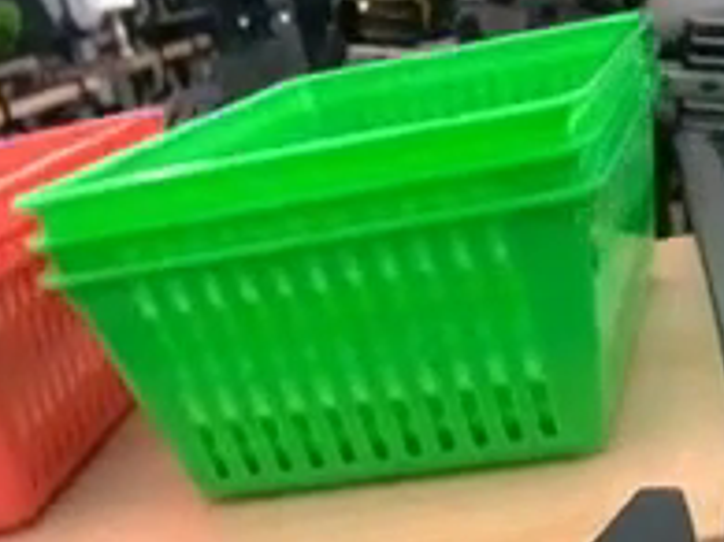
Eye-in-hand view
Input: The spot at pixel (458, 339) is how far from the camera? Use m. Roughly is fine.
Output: Around 0.23 m.
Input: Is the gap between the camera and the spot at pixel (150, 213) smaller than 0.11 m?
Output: No.
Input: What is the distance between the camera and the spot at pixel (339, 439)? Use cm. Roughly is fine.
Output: Around 25 cm.
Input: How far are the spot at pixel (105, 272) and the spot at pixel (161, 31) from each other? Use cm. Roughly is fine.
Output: Around 428 cm.
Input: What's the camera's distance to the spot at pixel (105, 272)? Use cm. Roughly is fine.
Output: Around 24 cm.
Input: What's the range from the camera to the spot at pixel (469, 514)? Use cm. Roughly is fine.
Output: Around 23 cm.
